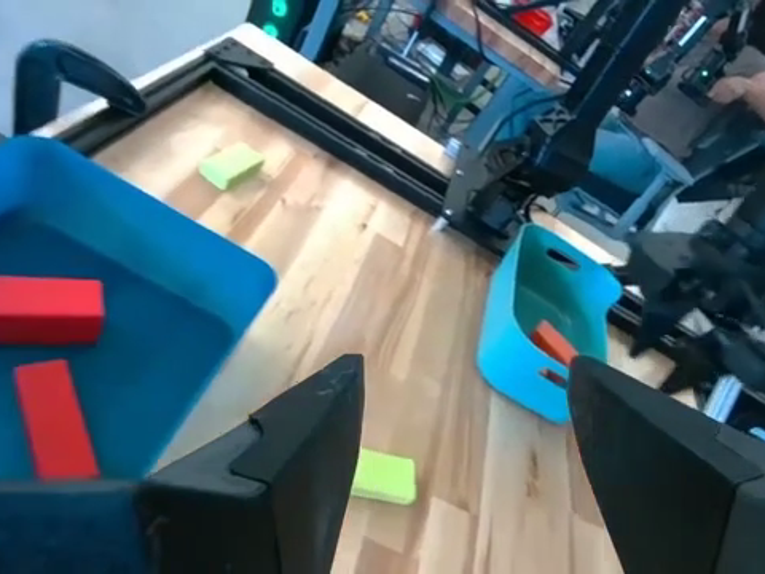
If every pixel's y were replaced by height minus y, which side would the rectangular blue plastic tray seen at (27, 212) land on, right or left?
left
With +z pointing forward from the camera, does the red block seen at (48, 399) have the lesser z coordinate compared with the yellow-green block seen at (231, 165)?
yes
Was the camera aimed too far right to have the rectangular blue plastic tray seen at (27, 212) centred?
yes
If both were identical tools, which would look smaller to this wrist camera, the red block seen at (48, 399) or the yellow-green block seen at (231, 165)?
the yellow-green block
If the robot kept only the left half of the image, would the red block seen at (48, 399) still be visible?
yes
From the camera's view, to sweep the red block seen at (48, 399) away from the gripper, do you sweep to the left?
yes
